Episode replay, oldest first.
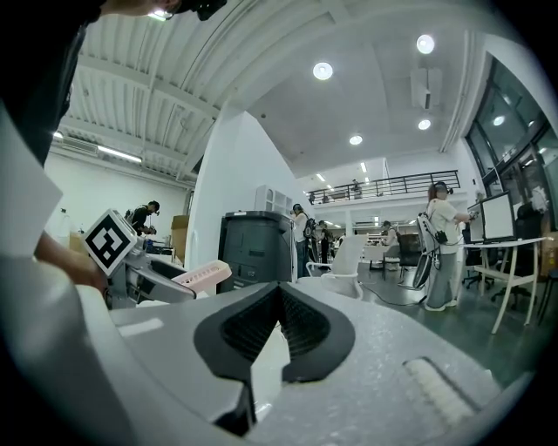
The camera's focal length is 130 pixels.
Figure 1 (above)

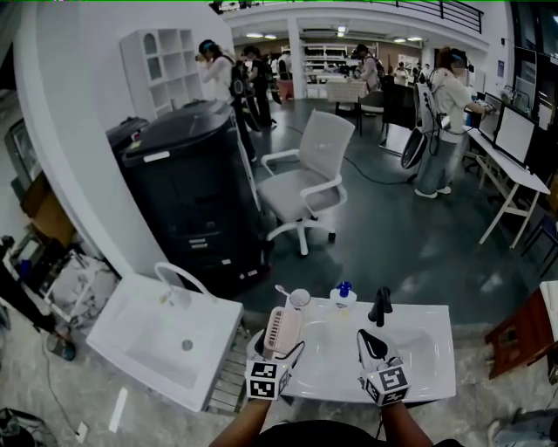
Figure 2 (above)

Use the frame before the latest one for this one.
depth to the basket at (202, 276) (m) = 0.22
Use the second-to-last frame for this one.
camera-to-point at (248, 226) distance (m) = 1.03
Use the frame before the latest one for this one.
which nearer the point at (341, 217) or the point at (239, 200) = point at (239, 200)
